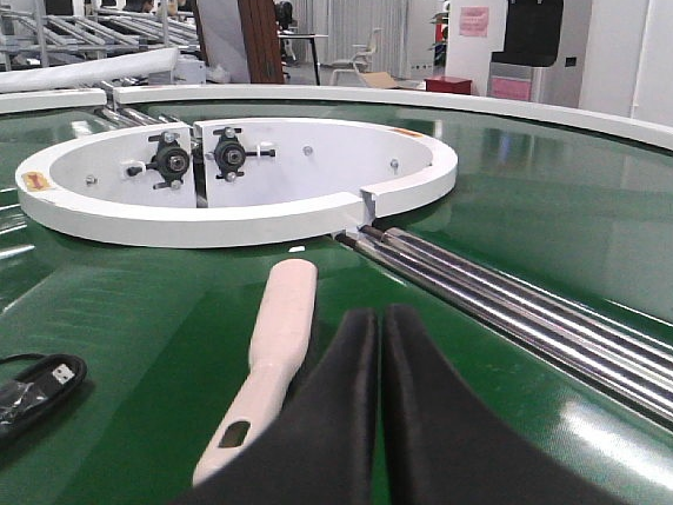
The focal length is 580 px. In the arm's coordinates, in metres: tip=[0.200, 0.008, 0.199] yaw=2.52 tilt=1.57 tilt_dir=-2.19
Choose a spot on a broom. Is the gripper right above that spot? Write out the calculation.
Broom: pixel (275, 347)
Where the gripper would land: below the image
Offset right in the image ≈ -0.052 m
Offset up in the image ≈ 0.196 m
Image right, in the arm's axes = (cos(yaw), sin(yaw)) = (cos(2.52), sin(2.52)) = (-0.813, 0.582)
Image up, in the arm's axes = (-sin(yaw), cos(yaw)) = (-0.582, -0.813)
Move = offset right × image right + offset up × image up = -0.052 × (-0.813, 0.582) + 0.196 × (-0.582, -0.813) = (-0.072, -0.190) m
Target = tip + move = (0.200, 0.008) + (-0.072, -0.190) = (0.128, -0.182) m
Distance to move = √((-0.072)² + (-0.190)²) = 0.203 m
Lined up (within 0.02 m)? 0.203 ≥ 0.02, so no
